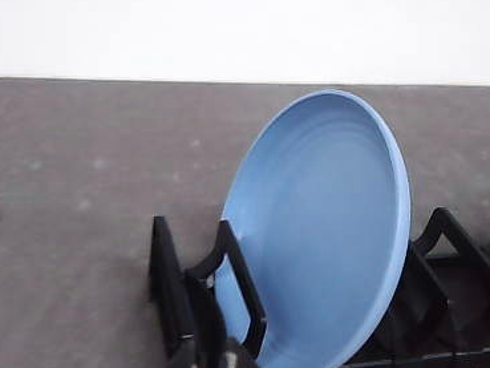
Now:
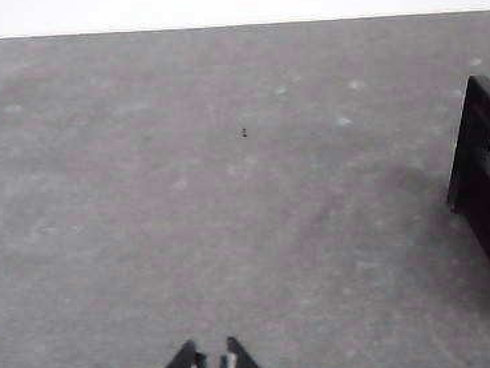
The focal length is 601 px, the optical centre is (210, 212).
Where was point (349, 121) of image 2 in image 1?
[88, 205]
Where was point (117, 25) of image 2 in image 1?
out of view
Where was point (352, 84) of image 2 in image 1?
[96, 162]
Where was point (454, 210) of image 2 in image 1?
[149, 300]
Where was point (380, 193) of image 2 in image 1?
[100, 284]
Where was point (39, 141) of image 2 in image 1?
out of view
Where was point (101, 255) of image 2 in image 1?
out of view
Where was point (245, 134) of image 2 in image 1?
out of view
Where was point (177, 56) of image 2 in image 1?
out of view
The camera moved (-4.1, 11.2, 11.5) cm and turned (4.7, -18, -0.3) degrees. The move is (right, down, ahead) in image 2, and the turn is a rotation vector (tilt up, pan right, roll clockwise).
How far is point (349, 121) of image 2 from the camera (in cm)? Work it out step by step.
Match in image 1: (88, 205)
Lens distortion: small
With the camera's turn undone = (88, 205) rotated by (-4.7, 18, 0.3) degrees = (279, 254)
Disparity in y = 254 - 121 = 133 px
Pixels from centre = 254 - 212 = 42 px
Depth = (focal length * move down - pixels from centre * move ahead) / disparity = (601 * 11.2 - 42 * 11.5) / 133 = (6731.2 - 483) / 133 = 6248.2 / 133 = 47.0 cm
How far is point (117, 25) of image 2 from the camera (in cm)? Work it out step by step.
Match in image 1: out of view, so can't triangulate
Estimated depth ≈ 71.6 cm
